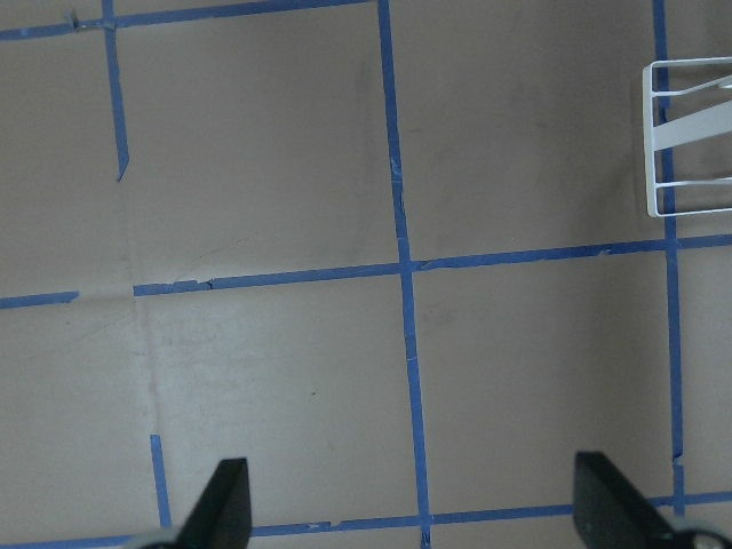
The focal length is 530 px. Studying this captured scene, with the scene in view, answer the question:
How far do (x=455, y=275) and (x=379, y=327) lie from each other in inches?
3.32

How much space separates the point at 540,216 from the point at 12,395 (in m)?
0.517

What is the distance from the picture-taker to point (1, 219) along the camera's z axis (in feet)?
1.595

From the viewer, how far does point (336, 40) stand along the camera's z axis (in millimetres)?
467

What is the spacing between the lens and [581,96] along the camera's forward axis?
18.33 inches

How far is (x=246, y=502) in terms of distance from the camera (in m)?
0.143

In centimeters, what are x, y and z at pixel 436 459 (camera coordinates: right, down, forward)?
(6.3, 17.2, 49.4)

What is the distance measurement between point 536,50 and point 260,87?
24.5cm

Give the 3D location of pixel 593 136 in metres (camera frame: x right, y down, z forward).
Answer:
(0.198, -0.121, 0.468)

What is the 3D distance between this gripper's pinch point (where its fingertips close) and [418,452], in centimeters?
35.3

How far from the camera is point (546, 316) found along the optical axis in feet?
1.579

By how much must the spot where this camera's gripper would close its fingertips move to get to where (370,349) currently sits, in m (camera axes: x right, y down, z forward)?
(-0.010, 0.011, 0.327)

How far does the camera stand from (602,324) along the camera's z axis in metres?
0.481

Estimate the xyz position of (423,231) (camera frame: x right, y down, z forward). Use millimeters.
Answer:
(50, -39, 478)

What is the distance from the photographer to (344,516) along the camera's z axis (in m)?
0.501

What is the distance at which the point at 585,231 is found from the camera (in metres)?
0.475

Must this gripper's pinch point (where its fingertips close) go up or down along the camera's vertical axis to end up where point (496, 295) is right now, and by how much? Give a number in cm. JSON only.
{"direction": "up", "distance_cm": 3.9}

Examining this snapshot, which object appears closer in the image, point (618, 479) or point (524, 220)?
point (618, 479)

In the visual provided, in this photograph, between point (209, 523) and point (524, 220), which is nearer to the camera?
point (209, 523)

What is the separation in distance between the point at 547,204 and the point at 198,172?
1.028 ft

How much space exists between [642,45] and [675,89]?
4.9 centimetres

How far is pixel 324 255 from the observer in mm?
482

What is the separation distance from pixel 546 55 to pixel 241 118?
0.895 ft

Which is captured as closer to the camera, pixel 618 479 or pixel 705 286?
pixel 618 479

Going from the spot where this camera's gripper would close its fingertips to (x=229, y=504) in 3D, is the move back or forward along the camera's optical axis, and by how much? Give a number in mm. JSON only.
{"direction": "back", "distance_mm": 35}
